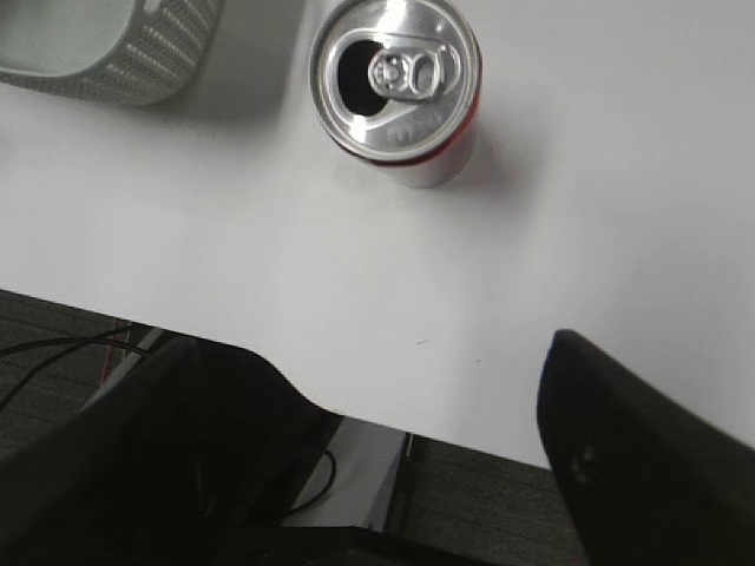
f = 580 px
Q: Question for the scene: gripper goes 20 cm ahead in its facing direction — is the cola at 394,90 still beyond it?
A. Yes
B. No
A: B.
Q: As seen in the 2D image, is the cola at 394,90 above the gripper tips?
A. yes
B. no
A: A.
